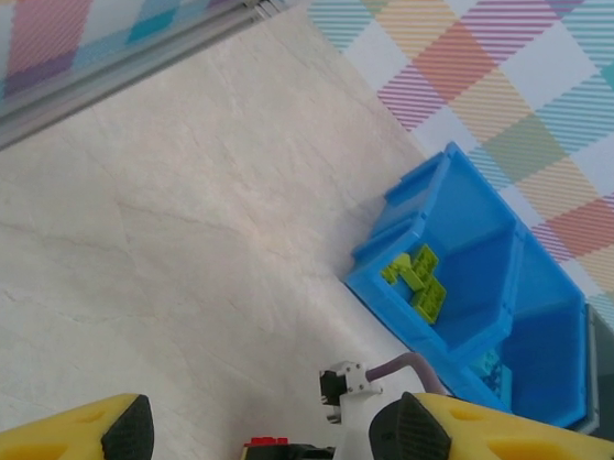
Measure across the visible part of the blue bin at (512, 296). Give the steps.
True span ≈ 35.4 cm
Opposite edges: (385, 196), (576, 420)
Span in the image = √((576 - 385)² + (420 - 196)²) = 294 px
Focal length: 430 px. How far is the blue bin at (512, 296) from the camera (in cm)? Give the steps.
Depth = focal length · true span / span in the image = 430 · 35.4 / 294 = 51.8 cm
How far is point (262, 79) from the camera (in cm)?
57.5
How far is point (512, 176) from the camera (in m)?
0.702
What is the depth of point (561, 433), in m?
0.069
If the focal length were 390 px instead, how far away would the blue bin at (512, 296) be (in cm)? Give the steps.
Depth = focal length · true span / span in the image = 390 · 35.4 / 294 = 47.0 cm
